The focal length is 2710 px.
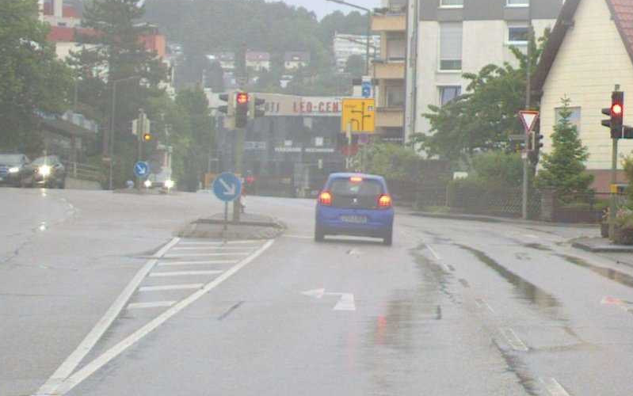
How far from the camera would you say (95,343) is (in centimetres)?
2205

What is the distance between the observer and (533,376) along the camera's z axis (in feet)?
64.1

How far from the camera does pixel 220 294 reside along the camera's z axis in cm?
3016

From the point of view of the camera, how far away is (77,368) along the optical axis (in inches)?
765

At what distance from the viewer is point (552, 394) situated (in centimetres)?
1810

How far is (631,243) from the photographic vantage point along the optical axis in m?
52.9
